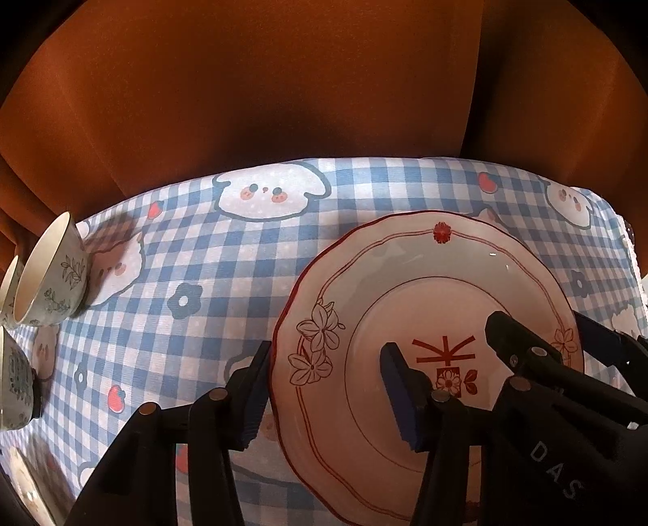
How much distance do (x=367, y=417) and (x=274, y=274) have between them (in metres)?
0.107

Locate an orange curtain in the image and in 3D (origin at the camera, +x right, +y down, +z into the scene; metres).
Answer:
(283,100), at (-0.035, -0.149, 0.162)

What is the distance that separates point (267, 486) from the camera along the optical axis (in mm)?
99

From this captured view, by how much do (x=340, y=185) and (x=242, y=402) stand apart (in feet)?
0.591

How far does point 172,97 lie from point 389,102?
18.6 cm

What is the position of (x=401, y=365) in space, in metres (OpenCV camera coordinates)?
(0.031, 0.034, 0.097)

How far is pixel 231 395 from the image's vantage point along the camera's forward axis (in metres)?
0.076

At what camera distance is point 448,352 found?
12.3cm

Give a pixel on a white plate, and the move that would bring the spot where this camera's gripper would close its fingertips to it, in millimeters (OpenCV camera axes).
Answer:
(425, 283), offset (59, -34, 10)

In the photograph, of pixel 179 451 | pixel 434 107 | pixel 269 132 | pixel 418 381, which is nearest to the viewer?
pixel 418 381

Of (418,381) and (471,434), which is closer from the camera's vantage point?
(471,434)

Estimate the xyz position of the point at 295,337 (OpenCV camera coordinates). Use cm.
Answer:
(-1.4, 2.4, 10.9)

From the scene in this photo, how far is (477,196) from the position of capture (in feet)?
0.607

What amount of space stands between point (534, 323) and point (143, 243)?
325 mm

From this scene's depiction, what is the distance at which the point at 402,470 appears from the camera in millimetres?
91

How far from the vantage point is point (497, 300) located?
0.130 meters

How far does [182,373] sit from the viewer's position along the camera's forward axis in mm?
133

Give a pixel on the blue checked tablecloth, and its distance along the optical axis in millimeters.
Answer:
[227,283], 164 millimeters

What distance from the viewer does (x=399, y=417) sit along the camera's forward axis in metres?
0.078

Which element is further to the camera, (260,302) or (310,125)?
(310,125)
